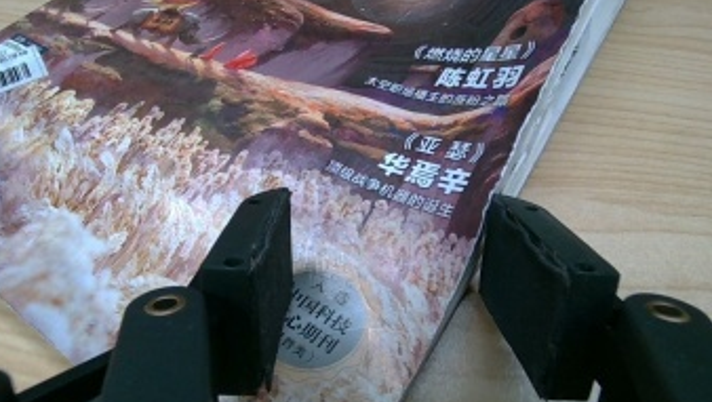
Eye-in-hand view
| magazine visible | Yes |
